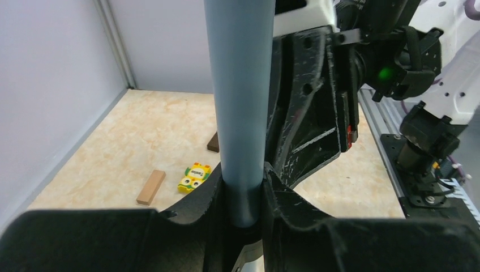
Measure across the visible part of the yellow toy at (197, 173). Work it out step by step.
True size ≈ 7.5 cm
Endpoints: (178, 188), (208, 165)
Size in pixels = √((208 - 178)² + (188 - 165)²) = 38 px
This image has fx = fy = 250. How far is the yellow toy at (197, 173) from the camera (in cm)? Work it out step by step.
Depth = focal length · true size / size in pixels = 250 · 7.5 / 38 = 49.3 cm
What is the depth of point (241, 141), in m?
0.09
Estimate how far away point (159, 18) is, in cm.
67.8
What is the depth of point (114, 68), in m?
0.74
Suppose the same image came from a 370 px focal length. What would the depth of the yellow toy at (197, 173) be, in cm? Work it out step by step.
Depth = focal length · true size / size in pixels = 370 · 7.5 / 38 = 73.0 cm
